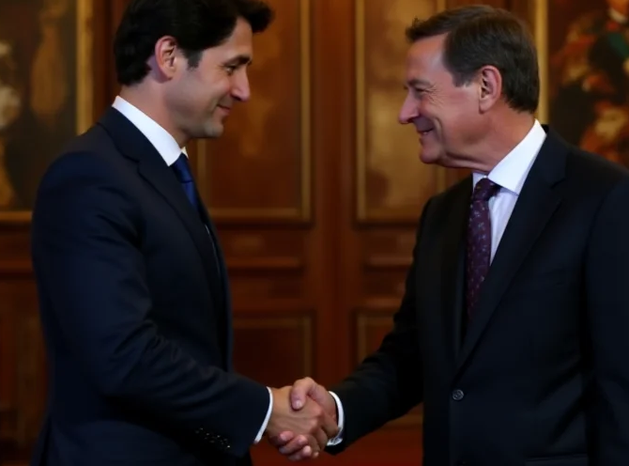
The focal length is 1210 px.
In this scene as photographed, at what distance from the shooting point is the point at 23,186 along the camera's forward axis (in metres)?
6.39

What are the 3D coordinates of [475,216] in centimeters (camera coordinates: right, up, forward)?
(36, 4, 266)

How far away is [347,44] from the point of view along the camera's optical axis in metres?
6.57

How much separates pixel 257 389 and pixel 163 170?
0.50 metres

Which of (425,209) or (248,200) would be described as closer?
(425,209)

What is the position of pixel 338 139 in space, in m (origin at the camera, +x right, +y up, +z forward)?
(0.13, 0.51, 6.63)

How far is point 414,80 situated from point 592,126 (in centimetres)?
424

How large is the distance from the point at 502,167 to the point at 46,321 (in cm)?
103

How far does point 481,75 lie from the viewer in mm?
2670

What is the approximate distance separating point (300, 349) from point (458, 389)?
4126mm

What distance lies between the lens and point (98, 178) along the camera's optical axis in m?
2.40

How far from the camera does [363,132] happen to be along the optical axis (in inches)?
260

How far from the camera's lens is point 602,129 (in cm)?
680

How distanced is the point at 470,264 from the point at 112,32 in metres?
4.30

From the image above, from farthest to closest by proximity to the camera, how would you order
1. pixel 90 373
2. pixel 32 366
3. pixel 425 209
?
pixel 32 366 → pixel 425 209 → pixel 90 373

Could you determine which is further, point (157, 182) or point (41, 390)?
point (41, 390)

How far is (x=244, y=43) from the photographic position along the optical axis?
2.74 meters

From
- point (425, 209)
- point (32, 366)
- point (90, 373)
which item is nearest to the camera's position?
point (90, 373)

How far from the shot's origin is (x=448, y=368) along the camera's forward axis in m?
2.56

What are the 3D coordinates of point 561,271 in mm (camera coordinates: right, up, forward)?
(502, -79, 2444)

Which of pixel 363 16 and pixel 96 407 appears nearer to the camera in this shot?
pixel 96 407

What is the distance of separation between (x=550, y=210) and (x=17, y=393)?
449 centimetres

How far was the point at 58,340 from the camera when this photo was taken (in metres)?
2.44
